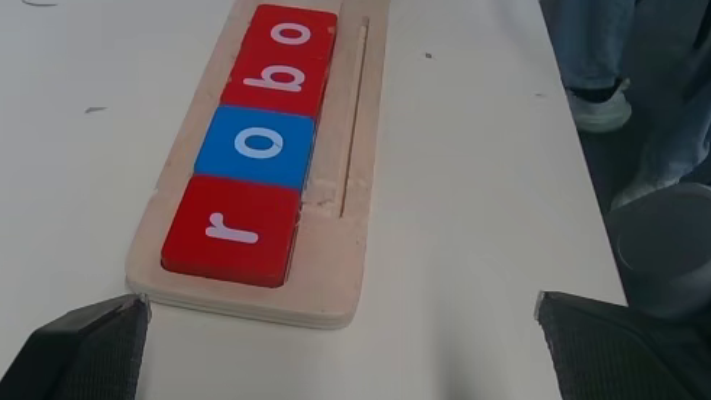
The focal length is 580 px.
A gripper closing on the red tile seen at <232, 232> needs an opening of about 34 mm.
